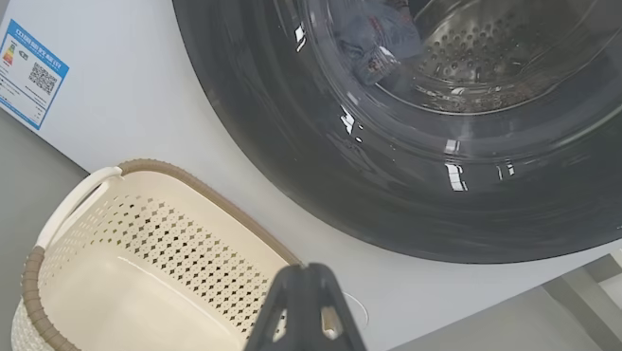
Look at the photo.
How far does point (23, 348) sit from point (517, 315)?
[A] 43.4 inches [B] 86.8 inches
[A] 43.4 inches
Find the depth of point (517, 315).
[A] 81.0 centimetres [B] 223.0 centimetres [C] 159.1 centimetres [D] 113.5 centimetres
[D] 113.5 centimetres
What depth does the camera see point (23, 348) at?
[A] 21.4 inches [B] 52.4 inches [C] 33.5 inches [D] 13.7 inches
[D] 13.7 inches
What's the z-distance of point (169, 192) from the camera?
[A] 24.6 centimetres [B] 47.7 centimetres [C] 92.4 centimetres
[B] 47.7 centimetres
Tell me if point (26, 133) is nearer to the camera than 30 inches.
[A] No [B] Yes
[B] Yes
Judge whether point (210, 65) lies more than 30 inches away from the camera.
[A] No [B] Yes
[A] No
